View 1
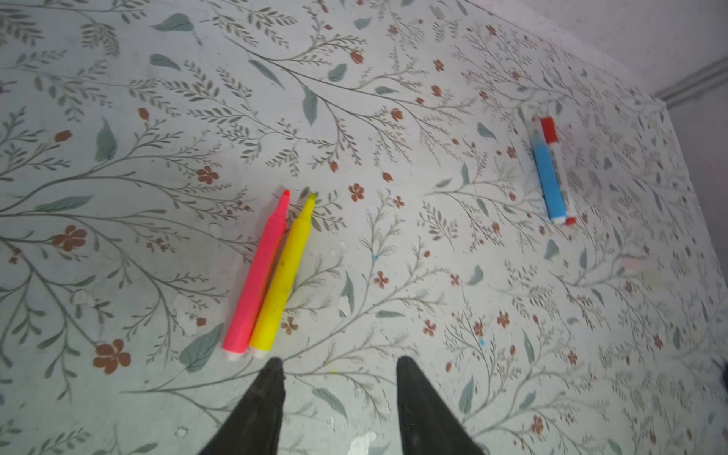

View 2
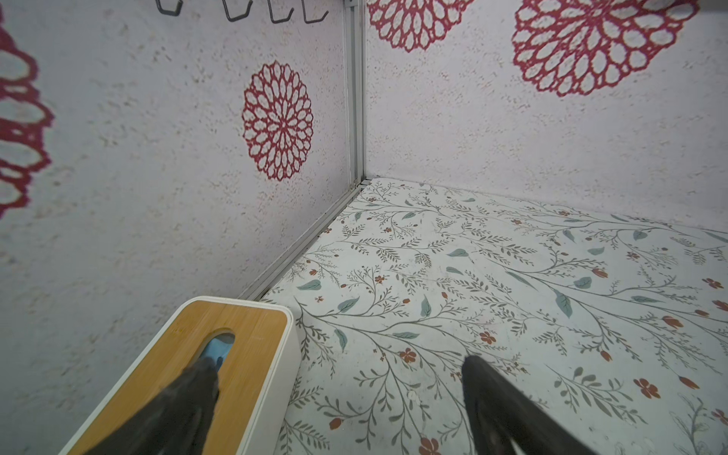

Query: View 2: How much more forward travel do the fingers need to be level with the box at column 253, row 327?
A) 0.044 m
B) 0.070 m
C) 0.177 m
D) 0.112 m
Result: D
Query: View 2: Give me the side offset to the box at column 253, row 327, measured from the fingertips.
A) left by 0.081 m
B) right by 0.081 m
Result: A
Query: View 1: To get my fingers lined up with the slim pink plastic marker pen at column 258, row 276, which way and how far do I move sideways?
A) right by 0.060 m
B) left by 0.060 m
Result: B
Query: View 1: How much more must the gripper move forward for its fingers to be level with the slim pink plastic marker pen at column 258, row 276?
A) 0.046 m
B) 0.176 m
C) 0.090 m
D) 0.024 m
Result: C
